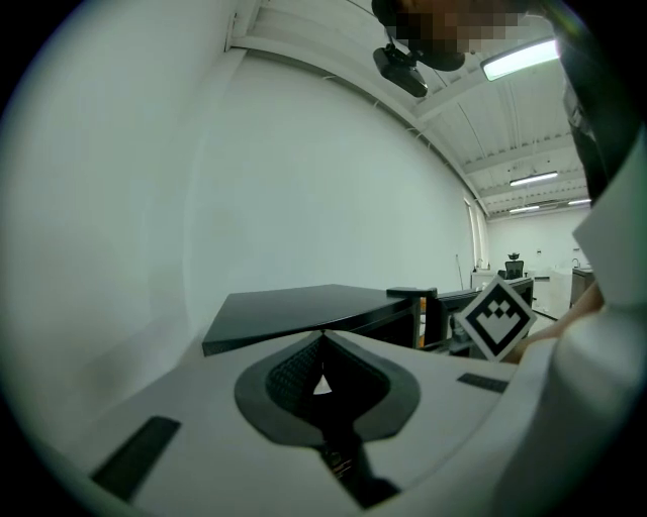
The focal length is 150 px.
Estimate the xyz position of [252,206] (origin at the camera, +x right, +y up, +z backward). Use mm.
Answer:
(-319, 229, -623)

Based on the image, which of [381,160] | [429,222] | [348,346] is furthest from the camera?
[429,222]

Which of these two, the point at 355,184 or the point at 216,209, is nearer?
the point at 216,209

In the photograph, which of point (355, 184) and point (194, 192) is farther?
point (355, 184)

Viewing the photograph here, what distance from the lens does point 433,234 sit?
1.437 metres

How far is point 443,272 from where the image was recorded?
1508mm

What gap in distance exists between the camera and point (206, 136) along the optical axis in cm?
51.5

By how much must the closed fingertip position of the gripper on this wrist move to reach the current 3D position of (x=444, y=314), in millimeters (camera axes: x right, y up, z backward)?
(219, -54, -126)

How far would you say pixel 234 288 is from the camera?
56.1cm

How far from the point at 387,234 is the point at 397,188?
1.624ft

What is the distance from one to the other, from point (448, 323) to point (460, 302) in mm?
49

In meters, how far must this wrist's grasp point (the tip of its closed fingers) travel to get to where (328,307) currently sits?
0.153

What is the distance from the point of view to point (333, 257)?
0.804 metres

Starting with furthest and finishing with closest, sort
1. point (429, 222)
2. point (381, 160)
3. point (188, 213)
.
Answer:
point (429, 222) → point (381, 160) → point (188, 213)

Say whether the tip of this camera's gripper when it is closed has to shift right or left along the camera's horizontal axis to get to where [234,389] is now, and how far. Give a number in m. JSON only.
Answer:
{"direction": "left", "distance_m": 0.040}

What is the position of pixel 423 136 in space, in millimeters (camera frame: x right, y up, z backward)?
(1415, 1737, -1611)

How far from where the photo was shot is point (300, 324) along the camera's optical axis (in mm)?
182

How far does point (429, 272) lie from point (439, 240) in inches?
19.30

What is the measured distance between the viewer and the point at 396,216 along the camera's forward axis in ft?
3.691

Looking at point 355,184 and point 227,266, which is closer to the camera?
point 227,266

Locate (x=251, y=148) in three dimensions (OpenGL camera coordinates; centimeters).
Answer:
(-36.7, 55.0, -63.0)

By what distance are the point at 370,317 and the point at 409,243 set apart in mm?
1175

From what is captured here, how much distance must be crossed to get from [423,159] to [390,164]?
929 mm

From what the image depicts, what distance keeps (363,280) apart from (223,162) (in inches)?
38.12

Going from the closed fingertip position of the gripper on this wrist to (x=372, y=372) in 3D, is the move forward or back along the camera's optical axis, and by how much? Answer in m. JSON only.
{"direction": "back", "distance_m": 0.053}

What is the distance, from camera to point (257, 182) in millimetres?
641

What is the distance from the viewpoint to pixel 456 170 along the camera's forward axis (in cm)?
220.8
